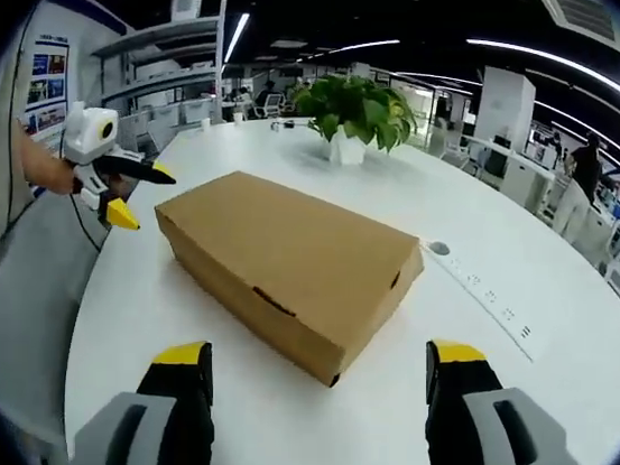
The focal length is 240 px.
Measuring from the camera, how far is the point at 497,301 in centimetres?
25.9

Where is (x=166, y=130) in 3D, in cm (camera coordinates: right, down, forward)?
(-88.0, -63.0, 115.6)

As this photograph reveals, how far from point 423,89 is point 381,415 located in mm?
7132

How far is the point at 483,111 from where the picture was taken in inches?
144.36

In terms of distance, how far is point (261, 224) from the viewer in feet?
0.77

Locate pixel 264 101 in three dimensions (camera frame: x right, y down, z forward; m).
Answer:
(-1.075, -3.025, 4.780)

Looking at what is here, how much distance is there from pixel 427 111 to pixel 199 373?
6749 millimetres

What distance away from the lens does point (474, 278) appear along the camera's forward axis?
303 millimetres

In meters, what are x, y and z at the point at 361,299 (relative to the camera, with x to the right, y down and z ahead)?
(0.036, 0.047, 0.158)

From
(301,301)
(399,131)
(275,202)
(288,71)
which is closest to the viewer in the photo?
(301,301)

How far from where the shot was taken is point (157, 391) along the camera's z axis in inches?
2.25

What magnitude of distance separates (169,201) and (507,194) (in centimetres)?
316.7

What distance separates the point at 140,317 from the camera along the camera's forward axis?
22.6 cm

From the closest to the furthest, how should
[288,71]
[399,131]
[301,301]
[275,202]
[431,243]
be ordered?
[301,301], [275,202], [431,243], [399,131], [288,71]

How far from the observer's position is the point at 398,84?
533.1 centimetres

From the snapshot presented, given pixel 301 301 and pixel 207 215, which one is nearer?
pixel 301 301

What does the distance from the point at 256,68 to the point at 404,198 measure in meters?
7.02

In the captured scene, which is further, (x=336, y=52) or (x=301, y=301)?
(x=336, y=52)

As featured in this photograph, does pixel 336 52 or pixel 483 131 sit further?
pixel 336 52

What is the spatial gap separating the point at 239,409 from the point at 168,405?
14.6cm

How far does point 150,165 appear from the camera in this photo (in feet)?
0.92

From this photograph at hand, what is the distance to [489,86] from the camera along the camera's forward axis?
3302 millimetres

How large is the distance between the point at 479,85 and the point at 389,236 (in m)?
6.38
